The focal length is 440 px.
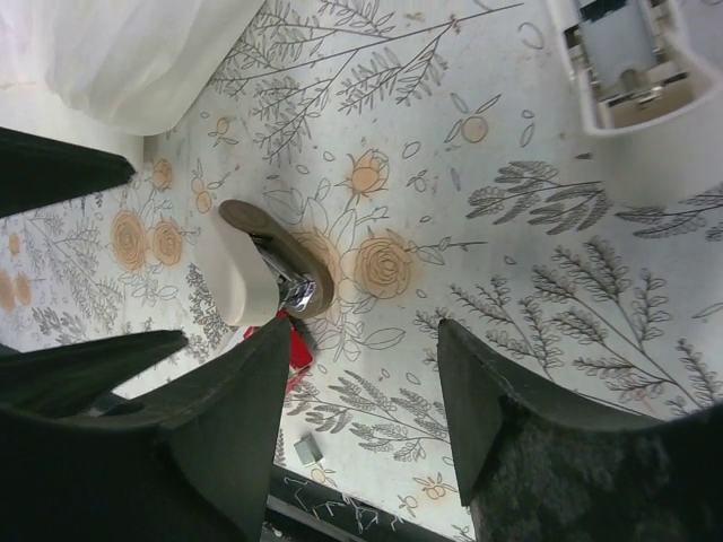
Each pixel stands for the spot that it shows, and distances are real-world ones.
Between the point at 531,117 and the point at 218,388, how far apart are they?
128 millimetres

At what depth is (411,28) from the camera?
0.164 meters

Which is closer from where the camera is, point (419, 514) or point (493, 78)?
point (493, 78)

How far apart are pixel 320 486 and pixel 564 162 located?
8.00 inches

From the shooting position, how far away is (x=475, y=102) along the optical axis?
0.512 ft

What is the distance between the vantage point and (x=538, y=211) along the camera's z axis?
0.150 m

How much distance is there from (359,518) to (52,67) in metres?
0.278

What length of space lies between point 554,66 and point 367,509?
217mm

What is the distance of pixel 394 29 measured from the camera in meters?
0.168

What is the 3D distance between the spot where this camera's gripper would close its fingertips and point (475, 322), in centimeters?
4.6

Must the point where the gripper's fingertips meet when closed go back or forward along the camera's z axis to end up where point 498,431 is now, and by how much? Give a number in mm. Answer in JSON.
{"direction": "back", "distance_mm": 66}

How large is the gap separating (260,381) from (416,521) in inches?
5.01

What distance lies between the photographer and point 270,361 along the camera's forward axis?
0.122 metres

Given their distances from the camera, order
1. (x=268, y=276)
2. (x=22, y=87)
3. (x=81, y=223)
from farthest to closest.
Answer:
(x=81, y=223) > (x=22, y=87) > (x=268, y=276)

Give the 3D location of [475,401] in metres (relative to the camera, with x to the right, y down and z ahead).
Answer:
(0.025, 0.029, 0.101)

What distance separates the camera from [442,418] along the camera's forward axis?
0.592 ft

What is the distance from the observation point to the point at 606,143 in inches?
3.07

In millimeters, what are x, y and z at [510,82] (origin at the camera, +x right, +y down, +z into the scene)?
(49, -66, 149)

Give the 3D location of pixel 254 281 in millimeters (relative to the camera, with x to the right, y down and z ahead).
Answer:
(-42, 2, 168)

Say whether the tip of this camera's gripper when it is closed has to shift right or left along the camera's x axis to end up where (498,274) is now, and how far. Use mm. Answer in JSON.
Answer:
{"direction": "right", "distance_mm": 49}

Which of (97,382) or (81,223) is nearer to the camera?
(97,382)

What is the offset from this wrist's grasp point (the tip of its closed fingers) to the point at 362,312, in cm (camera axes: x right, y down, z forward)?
(-0.1, -0.3, 4.5)

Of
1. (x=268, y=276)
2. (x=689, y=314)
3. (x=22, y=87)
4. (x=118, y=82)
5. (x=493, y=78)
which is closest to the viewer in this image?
(x=689, y=314)

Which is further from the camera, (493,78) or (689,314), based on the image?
(493,78)

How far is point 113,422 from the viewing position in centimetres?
6.3

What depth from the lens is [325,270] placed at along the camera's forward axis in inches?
7.90

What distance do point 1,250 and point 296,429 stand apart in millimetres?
348
